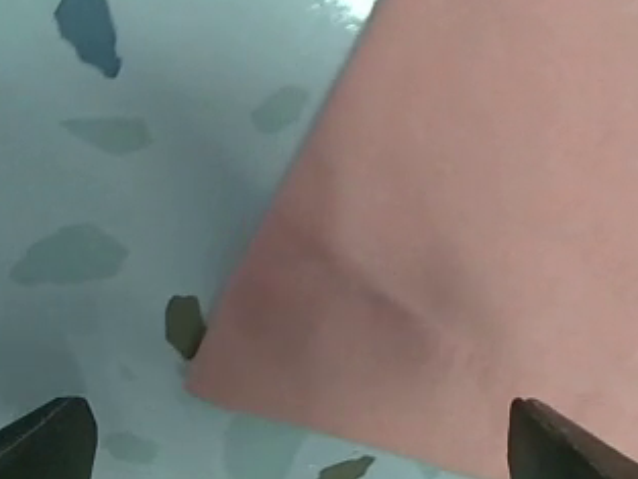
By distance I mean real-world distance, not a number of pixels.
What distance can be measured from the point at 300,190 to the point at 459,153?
0.107 feet

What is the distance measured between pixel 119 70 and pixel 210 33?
0.02 meters

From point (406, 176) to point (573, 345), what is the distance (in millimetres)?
61

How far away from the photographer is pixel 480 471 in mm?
187

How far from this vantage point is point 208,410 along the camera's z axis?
0.16 m

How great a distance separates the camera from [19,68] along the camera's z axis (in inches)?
5.25

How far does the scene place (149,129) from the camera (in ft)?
0.47

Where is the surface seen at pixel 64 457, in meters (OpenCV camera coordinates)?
(-0.042, 0.036, 0.130)

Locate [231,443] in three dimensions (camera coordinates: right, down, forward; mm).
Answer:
(-19, 43, 168)

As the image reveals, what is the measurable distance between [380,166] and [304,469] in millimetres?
70

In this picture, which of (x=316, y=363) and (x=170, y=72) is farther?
(x=316, y=363)

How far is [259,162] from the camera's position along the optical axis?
14.9 centimetres

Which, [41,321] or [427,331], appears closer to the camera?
[41,321]

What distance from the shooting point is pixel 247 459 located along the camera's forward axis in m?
0.17

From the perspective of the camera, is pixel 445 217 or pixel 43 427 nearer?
pixel 43 427

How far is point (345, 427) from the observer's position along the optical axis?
6.81 inches

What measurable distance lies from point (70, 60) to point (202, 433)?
0.257 feet

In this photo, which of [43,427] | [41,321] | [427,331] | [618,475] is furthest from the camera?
[427,331]

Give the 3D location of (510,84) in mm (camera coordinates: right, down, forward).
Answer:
(37, -30, 155)

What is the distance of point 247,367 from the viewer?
6.39 inches

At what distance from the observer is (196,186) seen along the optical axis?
14.7 centimetres

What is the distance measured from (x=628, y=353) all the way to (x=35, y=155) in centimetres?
13.8

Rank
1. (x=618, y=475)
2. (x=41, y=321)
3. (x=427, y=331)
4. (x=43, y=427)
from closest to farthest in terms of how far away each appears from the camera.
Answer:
(x=618, y=475) < (x=43, y=427) < (x=41, y=321) < (x=427, y=331)
